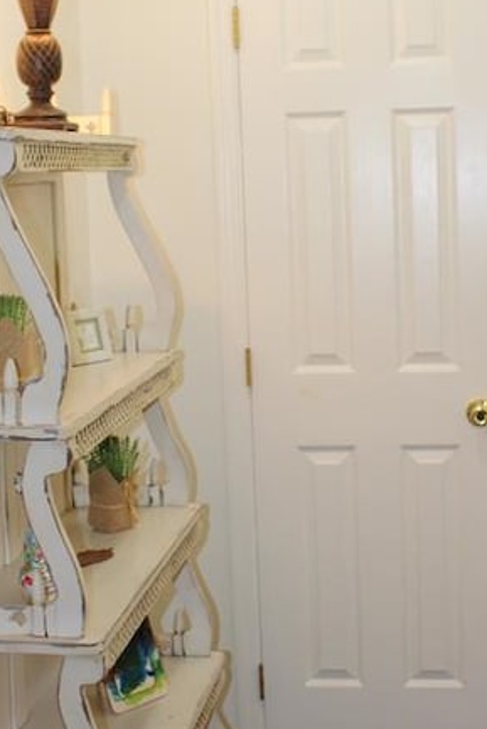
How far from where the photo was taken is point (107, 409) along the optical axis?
2225 mm

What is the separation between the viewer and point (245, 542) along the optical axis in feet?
11.0

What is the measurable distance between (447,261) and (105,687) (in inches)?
50.9

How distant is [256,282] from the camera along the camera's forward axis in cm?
330

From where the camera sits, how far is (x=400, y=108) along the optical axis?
321 cm

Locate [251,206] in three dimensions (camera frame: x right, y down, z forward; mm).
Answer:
(21, -371, 3281)

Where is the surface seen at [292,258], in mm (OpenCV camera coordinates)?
(116, -250, 3284)

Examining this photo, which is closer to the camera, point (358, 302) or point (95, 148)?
point (95, 148)

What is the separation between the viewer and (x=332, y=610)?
337 centimetres

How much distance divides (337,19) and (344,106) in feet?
0.65

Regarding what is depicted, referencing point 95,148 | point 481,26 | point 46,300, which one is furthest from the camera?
point 481,26

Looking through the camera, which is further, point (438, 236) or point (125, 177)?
point (438, 236)

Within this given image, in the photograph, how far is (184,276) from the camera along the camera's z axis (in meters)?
3.33

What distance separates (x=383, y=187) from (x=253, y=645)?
1.15 metres

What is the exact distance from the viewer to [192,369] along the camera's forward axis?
11.0ft

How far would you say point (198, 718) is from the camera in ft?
8.49

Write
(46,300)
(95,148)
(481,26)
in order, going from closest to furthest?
(46,300) → (95,148) → (481,26)

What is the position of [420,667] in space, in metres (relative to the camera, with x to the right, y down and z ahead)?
(0.43, 0.74, 3.36)

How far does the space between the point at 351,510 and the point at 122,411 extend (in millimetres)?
1118

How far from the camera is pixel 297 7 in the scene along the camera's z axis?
323cm

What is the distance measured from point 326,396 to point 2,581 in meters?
1.10

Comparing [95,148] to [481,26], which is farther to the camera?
[481,26]

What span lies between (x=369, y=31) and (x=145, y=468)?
112 centimetres
